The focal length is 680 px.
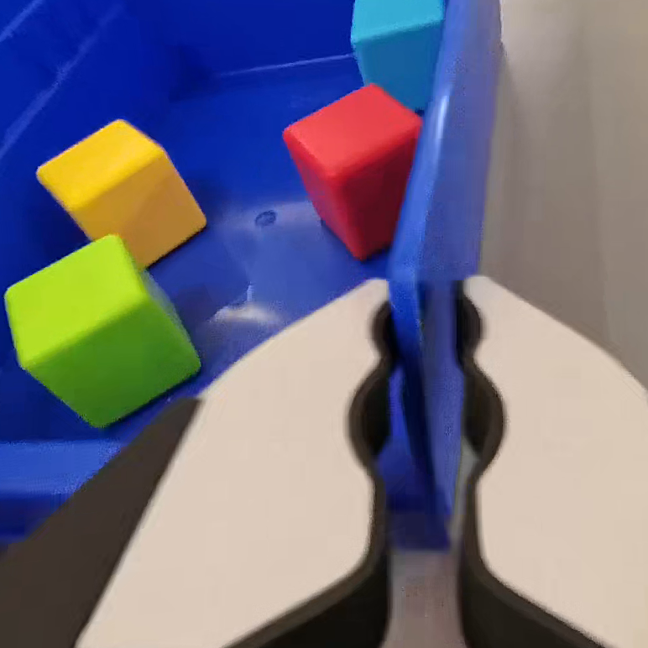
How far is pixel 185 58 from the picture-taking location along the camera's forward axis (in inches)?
15.58

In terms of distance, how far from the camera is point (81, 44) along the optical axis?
0.344 meters

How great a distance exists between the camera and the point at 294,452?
0.087 meters

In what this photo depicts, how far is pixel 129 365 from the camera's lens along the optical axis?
23.1cm

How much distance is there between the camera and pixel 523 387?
93 mm

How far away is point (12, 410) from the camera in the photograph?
26.9 centimetres

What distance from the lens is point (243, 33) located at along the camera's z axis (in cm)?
37.5

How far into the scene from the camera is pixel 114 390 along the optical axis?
0.769 feet

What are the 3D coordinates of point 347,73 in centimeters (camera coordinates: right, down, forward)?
(1.6, -12.8, 35.7)

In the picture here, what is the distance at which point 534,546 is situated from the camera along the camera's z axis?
2.76 inches
